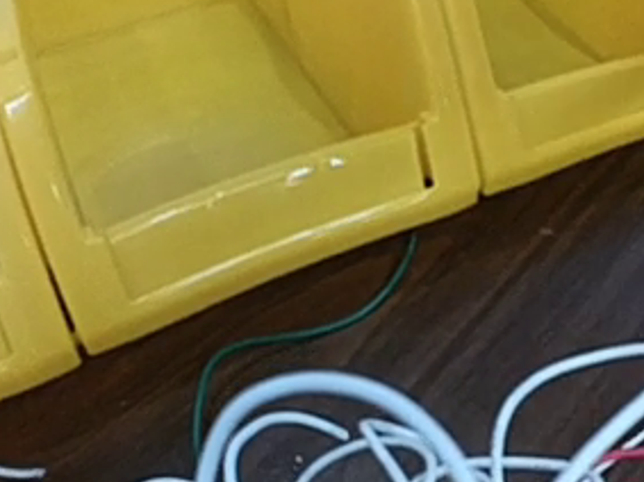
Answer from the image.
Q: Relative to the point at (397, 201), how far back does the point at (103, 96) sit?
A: 3.0 inches
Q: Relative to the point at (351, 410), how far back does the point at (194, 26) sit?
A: 4.3 inches
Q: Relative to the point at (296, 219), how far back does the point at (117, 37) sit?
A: 4.3 inches
